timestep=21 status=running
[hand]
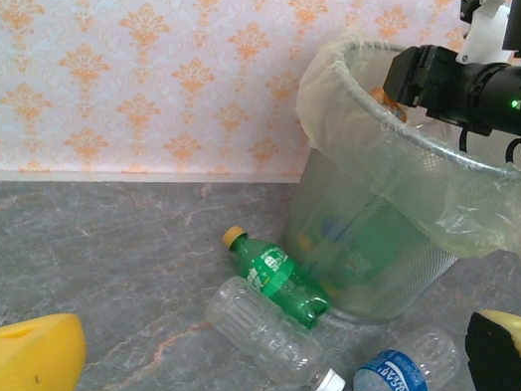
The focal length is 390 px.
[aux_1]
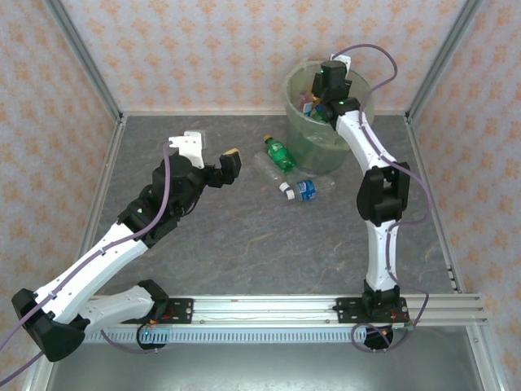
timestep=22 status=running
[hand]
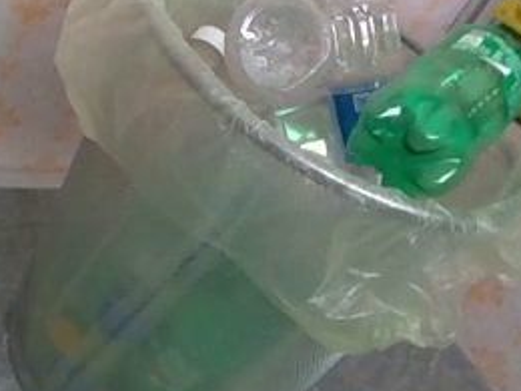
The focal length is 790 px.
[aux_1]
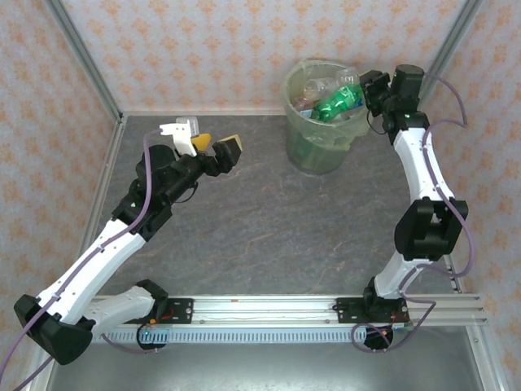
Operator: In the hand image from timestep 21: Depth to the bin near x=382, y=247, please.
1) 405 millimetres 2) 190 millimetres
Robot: 1)
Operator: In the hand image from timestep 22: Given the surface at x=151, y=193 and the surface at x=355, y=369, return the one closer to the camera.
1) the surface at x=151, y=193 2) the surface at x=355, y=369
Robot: 1)
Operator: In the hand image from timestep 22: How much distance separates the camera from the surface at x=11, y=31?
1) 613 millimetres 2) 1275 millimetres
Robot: 1)
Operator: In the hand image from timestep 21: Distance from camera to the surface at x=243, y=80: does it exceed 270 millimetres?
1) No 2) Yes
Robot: 2)
